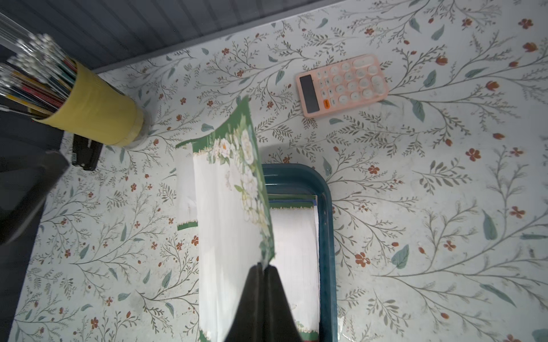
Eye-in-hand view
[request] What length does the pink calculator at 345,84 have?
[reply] 14.3 cm
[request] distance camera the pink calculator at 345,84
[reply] 33.5 cm
